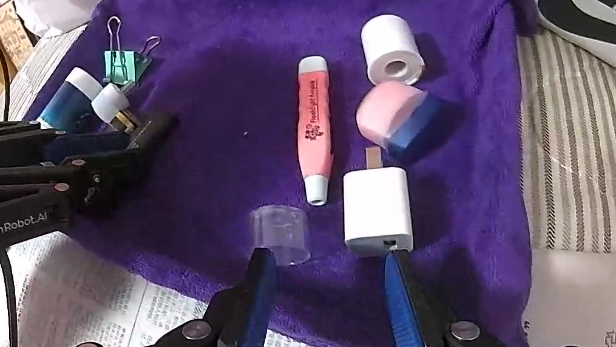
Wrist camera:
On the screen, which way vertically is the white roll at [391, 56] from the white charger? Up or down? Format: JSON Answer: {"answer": "up"}
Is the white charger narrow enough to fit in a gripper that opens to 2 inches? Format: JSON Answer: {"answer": true}
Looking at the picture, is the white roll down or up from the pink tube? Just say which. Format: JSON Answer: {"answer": "up"}
